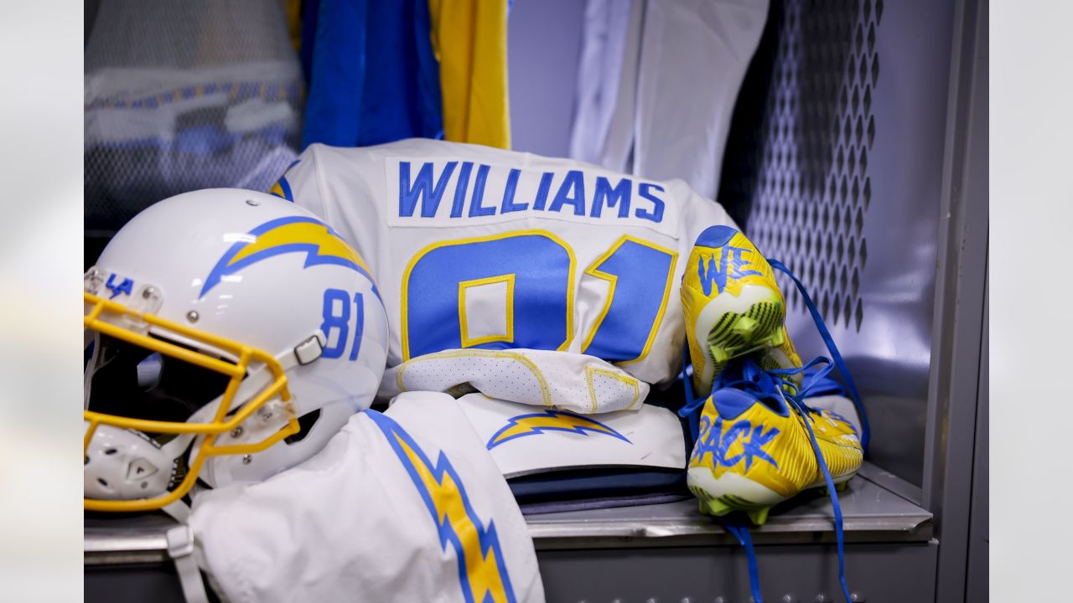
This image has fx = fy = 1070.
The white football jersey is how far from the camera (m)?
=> 1.27
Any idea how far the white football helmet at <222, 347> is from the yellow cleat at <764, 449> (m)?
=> 0.54
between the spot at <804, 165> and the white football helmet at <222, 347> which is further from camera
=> spot at <804, 165>
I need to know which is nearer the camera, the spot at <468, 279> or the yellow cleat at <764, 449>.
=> yellow cleat at <764, 449>
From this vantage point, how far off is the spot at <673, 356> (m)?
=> 1.29
